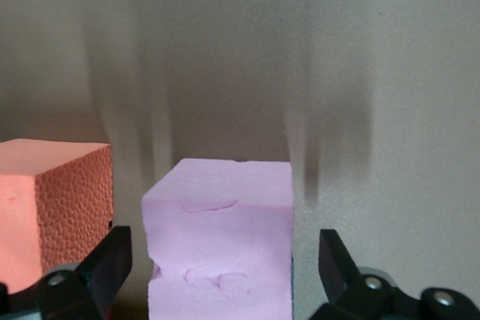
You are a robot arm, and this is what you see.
How much must you move, and which ways, to put your fingers on the orange foam cube at (43, 208)? Use a full sentence.
=> Seen from the gripper's frame, the fingertips reach the orange foam cube at (43, 208) by moving 7.9 centimeters to the left, 2.7 centimeters up and 2.1 centimeters back.
If I'm looking through this camera, how far away is the pink foam cube at (221, 247)? Use a full sentence.
=> Relative to the camera, the pink foam cube at (221, 247) sits at a depth of 12.7 centimeters.
